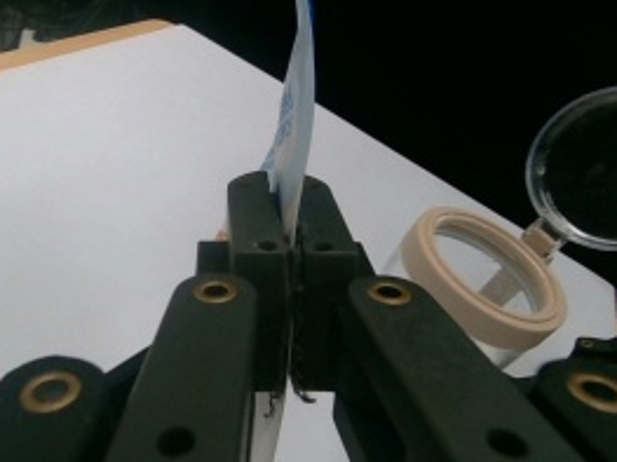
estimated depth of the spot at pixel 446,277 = 237 mm
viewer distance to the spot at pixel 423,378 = 62 mm
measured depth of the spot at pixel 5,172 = 289 mm
